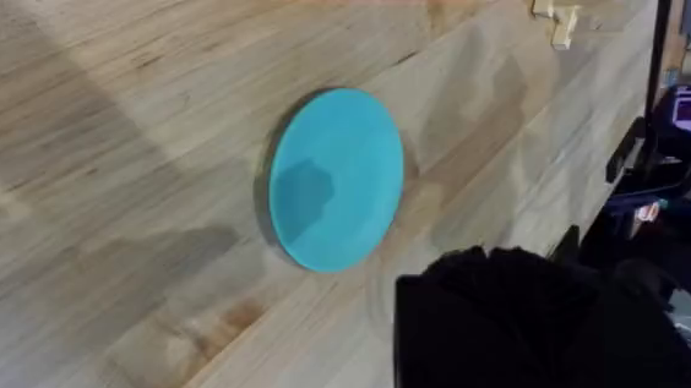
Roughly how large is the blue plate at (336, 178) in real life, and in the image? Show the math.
True size ≈ 11.4 cm
Edge pixels: (336, 88), (336, 271)
Size in pixels = 271 - 88 = 183 px
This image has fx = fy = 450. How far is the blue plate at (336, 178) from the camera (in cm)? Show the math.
Depth = focal length · true size / size in pixels = 450 · 11.4 / 183 = 28.0 cm
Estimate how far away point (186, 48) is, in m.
0.197
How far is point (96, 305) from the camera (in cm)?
19.1
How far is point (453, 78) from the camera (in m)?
0.363
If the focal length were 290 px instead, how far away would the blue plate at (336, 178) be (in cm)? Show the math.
Depth = focal length · true size / size in pixels = 290 · 11.4 / 183 = 18.1 cm
